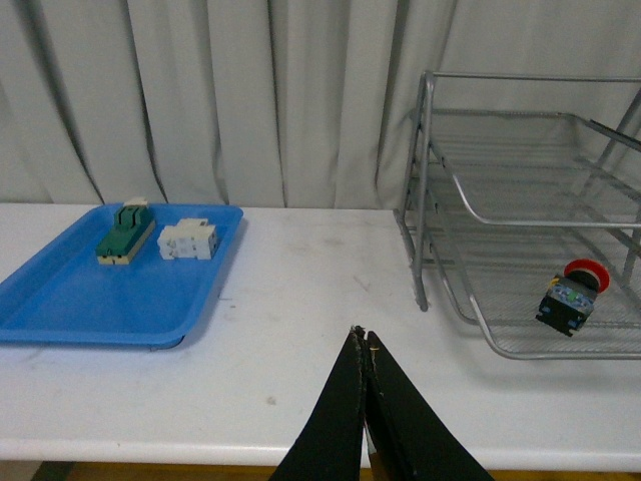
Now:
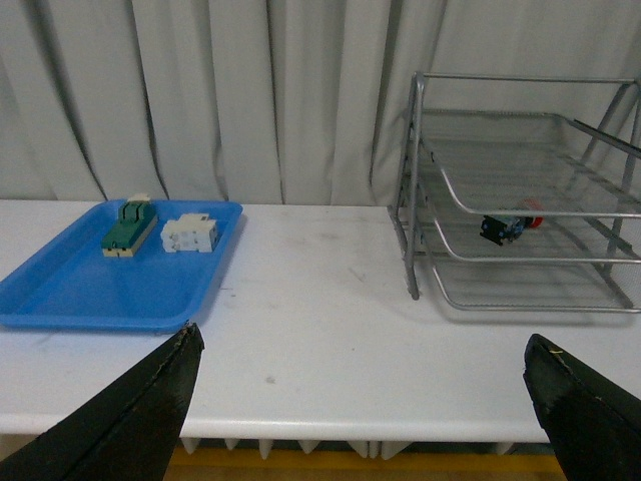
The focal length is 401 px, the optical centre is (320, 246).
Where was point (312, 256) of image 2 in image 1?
[316, 263]
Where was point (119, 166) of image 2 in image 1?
[116, 169]
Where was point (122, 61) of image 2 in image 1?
[117, 60]
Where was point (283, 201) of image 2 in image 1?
[285, 205]
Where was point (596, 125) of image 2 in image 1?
[615, 127]
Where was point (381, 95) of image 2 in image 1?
[387, 95]
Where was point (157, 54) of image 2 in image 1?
[154, 53]
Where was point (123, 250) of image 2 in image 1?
[119, 257]
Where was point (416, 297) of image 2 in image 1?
[424, 308]
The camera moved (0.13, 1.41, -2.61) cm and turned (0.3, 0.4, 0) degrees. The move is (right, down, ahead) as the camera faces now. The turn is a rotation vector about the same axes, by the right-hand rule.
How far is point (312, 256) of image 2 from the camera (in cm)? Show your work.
In image 1: (316, 263)
Lens distortion: small
Corrected for the turn = (316, 263) rotated by (-0.3, -0.4, 0) degrees = (313, 265)
Shift in y = 265 - 256 = 9 px, too small to triangulate
Estimated depth ≈ 62.6 cm
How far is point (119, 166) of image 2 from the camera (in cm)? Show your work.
In image 1: (116, 169)
Lens distortion: small
Corrected for the turn = (116, 169) rotated by (-0.3, -0.4, 0) degrees = (113, 171)
Shift in x = 113 - 119 = -6 px, too small to triangulate
Estimated depth ≈ 73.0 cm
